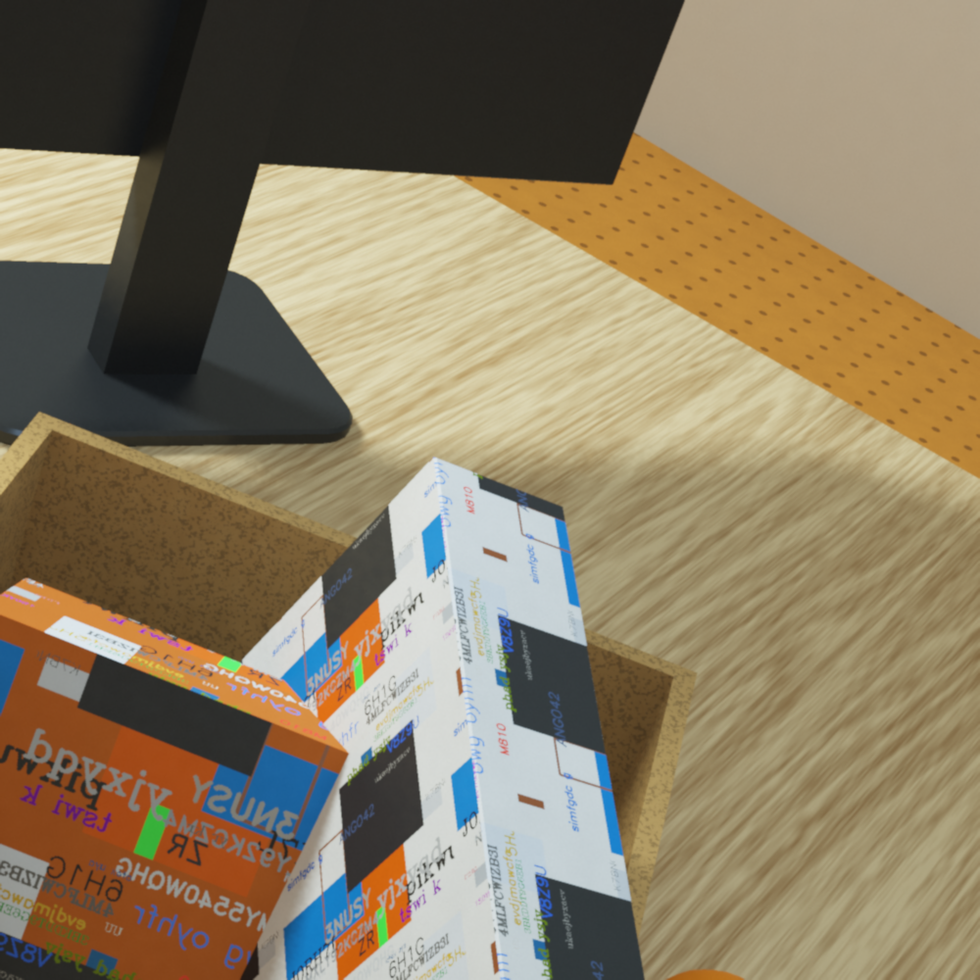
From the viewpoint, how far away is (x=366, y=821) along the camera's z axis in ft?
2.568

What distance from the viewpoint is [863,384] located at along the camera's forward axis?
319.9 cm

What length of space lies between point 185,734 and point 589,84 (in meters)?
0.628

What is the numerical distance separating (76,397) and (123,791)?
453 mm

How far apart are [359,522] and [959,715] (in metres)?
0.339

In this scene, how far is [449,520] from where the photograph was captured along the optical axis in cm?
80.6

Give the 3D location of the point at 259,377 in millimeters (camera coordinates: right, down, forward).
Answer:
(-128, -62, 1307)

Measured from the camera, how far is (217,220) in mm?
1232

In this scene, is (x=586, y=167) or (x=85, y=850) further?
(x=586, y=167)

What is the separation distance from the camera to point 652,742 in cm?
97.3

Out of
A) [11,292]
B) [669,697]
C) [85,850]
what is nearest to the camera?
[85,850]

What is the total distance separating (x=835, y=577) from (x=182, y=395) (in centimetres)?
38.5

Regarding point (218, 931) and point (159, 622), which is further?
point (159, 622)

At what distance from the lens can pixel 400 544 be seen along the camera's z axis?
824 millimetres

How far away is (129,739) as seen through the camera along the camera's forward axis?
0.811 meters

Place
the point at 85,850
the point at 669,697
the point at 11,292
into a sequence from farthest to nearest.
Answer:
the point at 11,292 → the point at 669,697 → the point at 85,850

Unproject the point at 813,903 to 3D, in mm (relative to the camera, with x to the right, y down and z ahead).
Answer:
(150, 191, 1095)

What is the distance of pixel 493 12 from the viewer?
1.268m

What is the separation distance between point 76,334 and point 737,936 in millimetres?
493

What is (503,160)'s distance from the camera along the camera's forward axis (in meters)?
1.334

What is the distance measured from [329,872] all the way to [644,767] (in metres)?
0.208

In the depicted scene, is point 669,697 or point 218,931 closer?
point 218,931

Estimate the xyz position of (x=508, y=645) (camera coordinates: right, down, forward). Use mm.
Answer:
(6, 51, 784)
